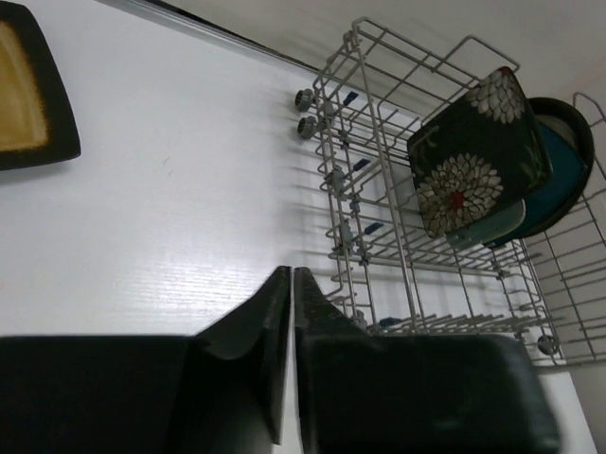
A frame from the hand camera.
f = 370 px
Compared with the right side of the image, does the left side show more or less of the teal plate at pixel 559,184?
Less
Starting from the middle of the photo, should the arm slide left or right to avoid the flowered black plate at pixel 473,151?
Left
